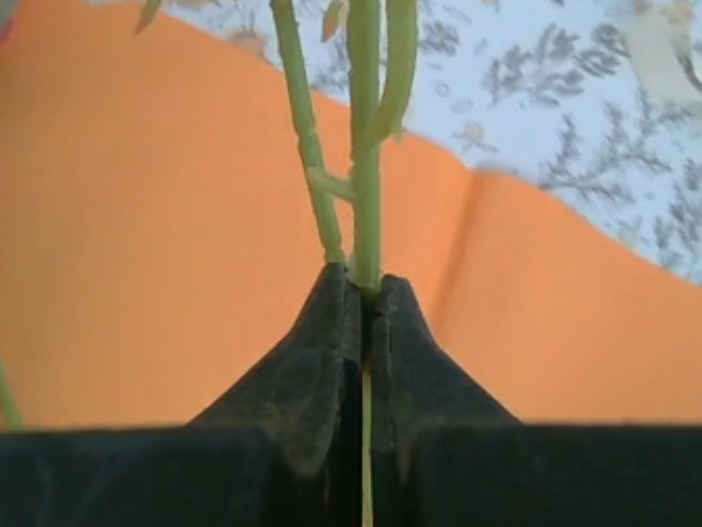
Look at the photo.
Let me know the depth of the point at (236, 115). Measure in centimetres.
Roughly 31.4 cm from the viewpoint.
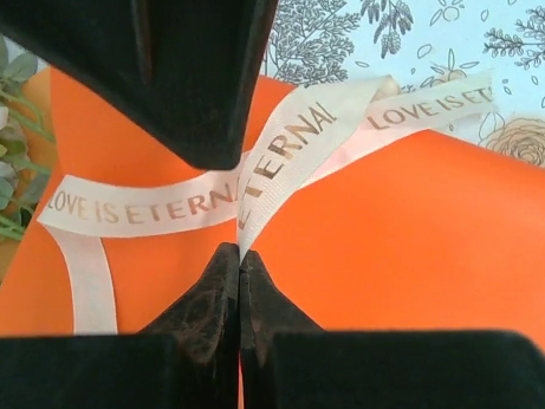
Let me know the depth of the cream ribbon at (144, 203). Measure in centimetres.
Roughly 20.6 cm from the viewpoint.
